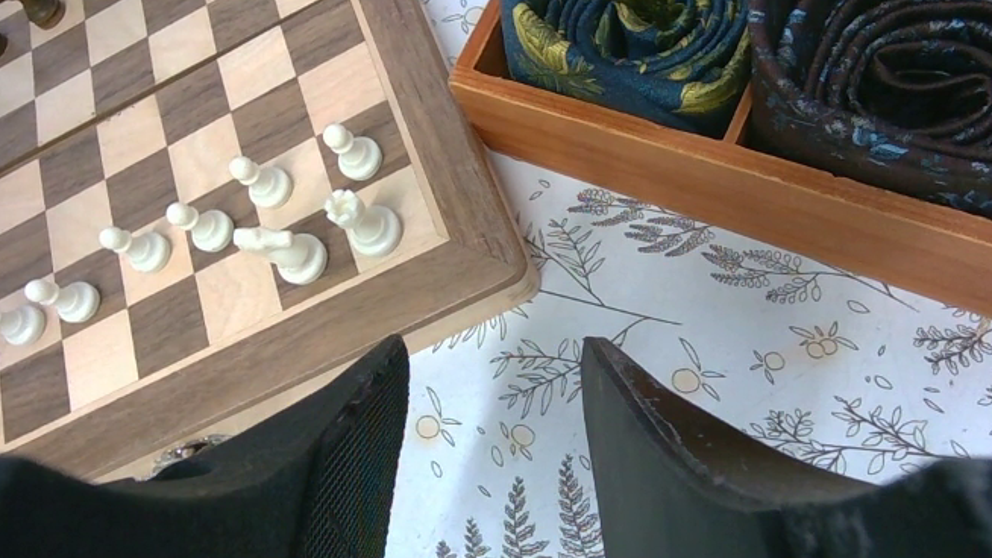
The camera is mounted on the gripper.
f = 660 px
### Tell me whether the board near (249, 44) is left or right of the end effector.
left

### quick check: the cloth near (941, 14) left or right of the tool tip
right

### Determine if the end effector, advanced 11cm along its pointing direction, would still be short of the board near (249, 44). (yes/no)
yes

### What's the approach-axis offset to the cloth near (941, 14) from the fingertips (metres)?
approx. 0.091m

